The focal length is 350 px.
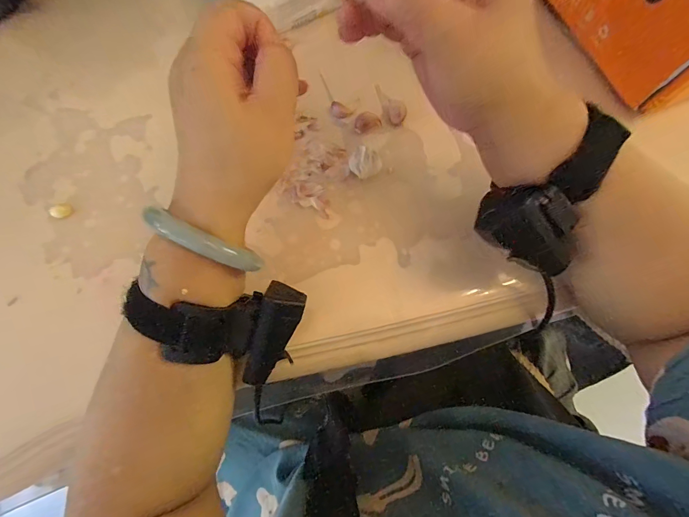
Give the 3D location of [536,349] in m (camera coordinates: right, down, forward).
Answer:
(0.341, 0.161, 0.617)

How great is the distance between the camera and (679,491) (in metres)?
0.194

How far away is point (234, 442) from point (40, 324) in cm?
31.8

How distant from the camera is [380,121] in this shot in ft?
1.074

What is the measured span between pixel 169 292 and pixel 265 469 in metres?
0.391

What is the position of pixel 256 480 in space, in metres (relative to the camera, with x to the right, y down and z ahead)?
(-0.123, 0.310, 0.484)

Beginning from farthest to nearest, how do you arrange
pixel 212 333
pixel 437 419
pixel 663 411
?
1. pixel 437 419
2. pixel 663 411
3. pixel 212 333

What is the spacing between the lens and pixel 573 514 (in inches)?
8.85

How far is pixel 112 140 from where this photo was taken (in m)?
0.326

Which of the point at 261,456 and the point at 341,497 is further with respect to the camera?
the point at 261,456

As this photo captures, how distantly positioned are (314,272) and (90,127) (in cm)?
25.9

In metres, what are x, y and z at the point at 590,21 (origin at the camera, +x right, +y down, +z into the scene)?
(0.231, -0.223, 0.325)

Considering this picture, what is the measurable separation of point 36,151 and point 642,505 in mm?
531

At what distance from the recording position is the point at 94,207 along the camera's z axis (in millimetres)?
306

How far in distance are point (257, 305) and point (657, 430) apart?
11.52 inches

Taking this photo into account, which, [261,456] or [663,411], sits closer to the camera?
[663,411]

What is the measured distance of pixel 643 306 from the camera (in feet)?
0.846

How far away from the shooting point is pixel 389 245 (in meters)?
0.296

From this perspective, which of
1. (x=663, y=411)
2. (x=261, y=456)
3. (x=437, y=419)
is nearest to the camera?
(x=663, y=411)

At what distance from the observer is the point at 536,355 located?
24.01 inches

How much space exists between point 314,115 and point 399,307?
0.197 metres

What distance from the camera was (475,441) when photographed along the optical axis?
334 millimetres

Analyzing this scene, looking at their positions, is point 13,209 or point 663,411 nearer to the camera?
point 663,411
